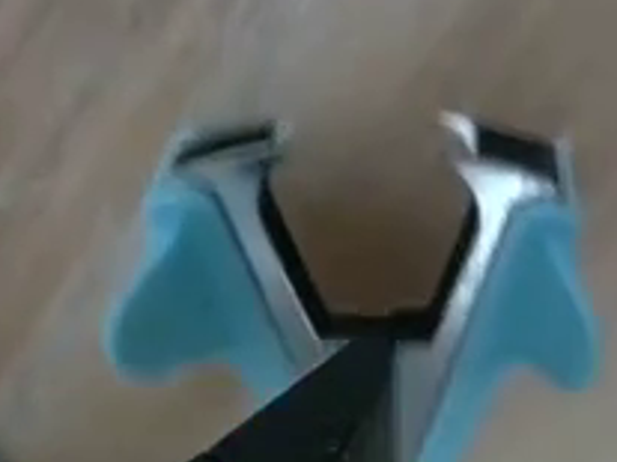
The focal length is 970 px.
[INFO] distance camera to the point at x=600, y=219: 13 cm
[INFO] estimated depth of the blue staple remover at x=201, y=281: 12 cm
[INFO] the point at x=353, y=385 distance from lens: 9 cm
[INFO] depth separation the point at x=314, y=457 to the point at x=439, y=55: 4 cm
